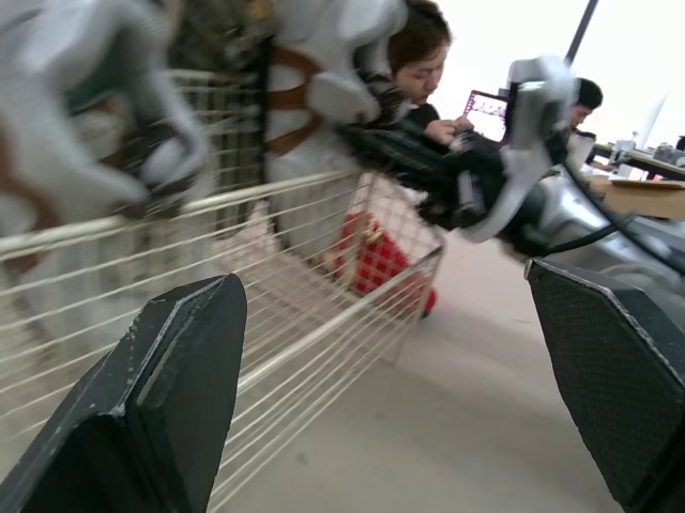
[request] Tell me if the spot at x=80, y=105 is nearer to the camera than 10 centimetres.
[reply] no
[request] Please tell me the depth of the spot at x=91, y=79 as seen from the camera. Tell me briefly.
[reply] I'd say 13.9 centimetres.
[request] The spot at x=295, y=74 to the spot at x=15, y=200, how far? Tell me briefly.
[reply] Straight line: 14.2 centimetres.
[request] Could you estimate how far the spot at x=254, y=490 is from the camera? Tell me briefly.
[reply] Roughly 21.6 centimetres from the viewpoint.
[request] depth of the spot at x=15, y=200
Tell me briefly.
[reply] The depth is 14.7 centimetres.
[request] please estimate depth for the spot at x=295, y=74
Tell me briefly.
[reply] The spot at x=295, y=74 sits about 22.6 centimetres away.
